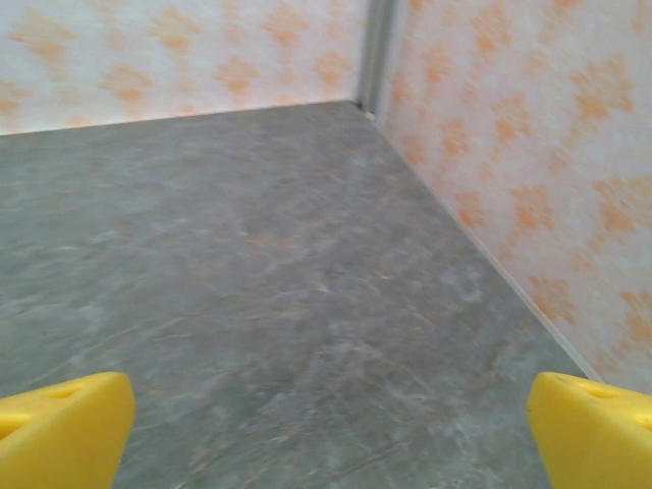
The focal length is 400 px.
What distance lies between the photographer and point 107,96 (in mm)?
512

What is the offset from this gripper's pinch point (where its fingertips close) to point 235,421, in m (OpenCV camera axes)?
(-0.063, 0.084, 0.170)

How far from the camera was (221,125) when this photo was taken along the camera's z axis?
0.527 m

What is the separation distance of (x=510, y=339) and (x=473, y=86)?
10.85 inches

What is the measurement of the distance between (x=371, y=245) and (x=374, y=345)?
0.364ft

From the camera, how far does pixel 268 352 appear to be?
0.985 ft

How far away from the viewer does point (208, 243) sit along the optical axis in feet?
1.227

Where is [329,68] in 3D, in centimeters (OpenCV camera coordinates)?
(-0.1, -26.0, 59.8)

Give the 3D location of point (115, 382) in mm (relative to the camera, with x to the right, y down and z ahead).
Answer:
(-47, 31, 86)

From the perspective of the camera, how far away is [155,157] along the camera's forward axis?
464 millimetres

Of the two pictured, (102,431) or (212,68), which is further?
(212,68)

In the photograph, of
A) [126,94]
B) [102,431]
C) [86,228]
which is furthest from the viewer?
[126,94]

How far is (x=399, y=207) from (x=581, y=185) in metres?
0.170

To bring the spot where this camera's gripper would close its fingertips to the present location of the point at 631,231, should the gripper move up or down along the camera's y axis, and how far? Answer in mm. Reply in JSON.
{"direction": "up", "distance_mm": 43}

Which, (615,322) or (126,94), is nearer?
(615,322)

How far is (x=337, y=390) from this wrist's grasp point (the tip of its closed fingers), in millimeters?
203

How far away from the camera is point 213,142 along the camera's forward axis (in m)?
0.497

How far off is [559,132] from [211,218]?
33.5 cm

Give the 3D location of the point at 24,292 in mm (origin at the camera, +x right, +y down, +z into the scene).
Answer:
(-248, 42, 320)

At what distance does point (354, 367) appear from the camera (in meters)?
0.297

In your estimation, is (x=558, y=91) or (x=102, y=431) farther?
(x=558, y=91)

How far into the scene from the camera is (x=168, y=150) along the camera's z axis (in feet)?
1.564

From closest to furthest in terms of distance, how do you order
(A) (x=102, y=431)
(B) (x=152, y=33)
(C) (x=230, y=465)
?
(A) (x=102, y=431)
(C) (x=230, y=465)
(B) (x=152, y=33)

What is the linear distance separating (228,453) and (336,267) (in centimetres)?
17.5

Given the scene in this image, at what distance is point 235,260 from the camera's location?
36.2cm

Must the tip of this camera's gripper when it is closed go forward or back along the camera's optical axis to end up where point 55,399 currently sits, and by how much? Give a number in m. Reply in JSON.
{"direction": "back", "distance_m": 0.018}

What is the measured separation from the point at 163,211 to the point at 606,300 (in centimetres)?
41.8
